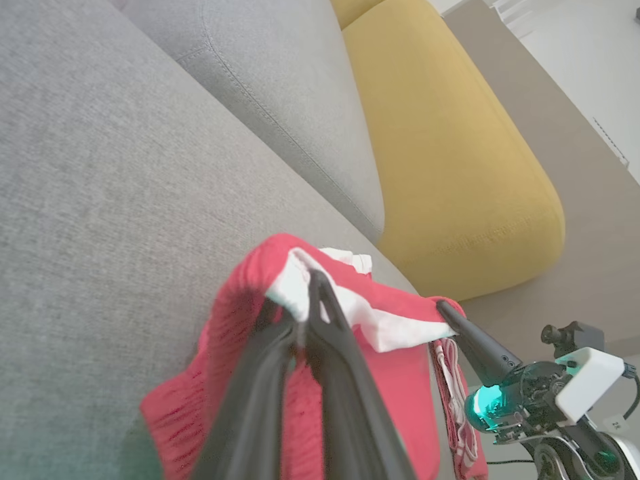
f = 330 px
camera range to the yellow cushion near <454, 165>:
31.2 inches
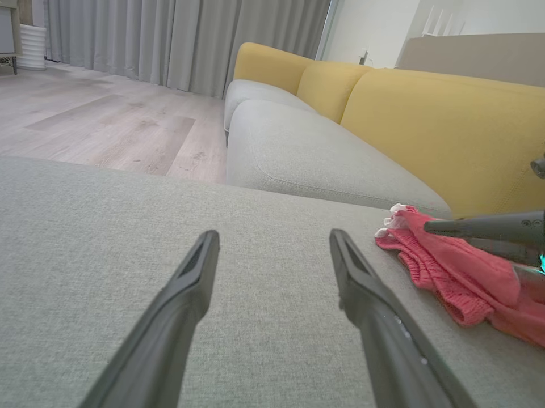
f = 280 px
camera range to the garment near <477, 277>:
9.2 inches
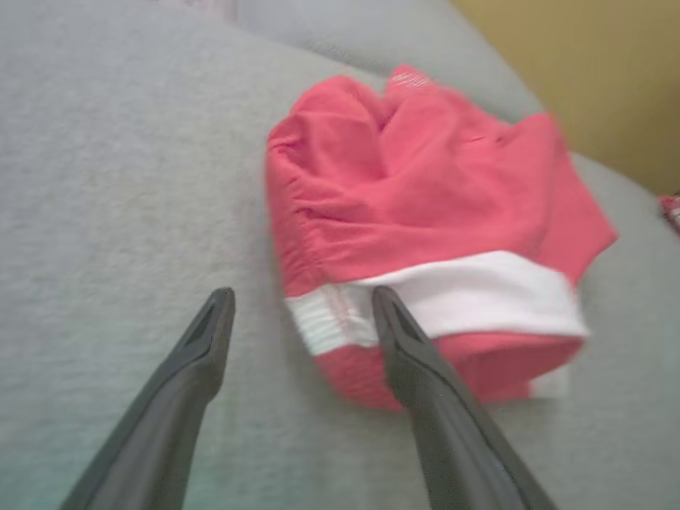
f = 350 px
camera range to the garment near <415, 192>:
5.4 inches
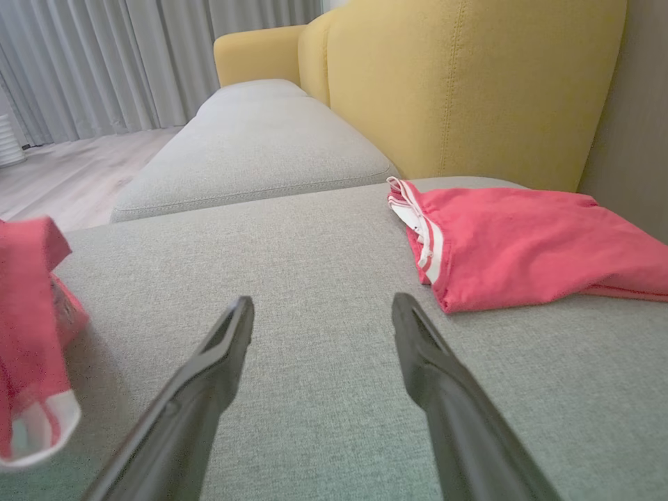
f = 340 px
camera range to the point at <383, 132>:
32.0 inches
